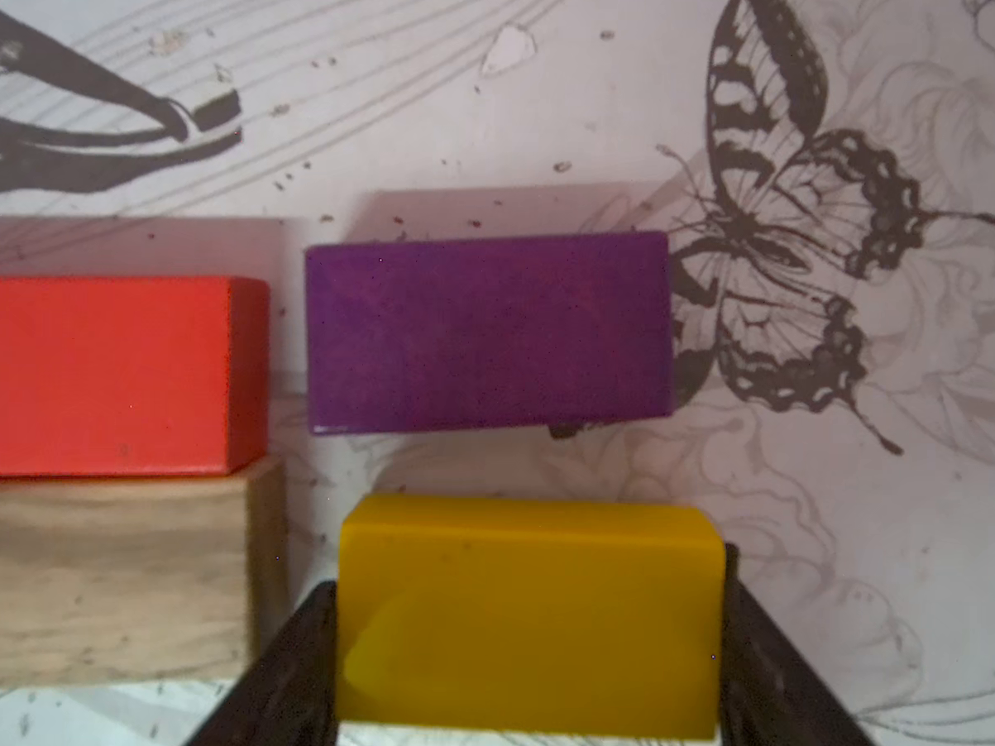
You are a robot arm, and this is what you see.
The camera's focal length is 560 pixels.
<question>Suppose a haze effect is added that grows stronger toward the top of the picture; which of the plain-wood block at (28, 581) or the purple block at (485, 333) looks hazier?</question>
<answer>the purple block</answer>
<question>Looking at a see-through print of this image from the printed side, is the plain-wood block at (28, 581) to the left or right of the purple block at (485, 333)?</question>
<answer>left</answer>
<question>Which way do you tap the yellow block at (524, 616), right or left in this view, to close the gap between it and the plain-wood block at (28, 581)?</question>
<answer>left</answer>
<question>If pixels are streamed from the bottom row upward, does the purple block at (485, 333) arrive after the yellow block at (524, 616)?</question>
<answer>yes</answer>
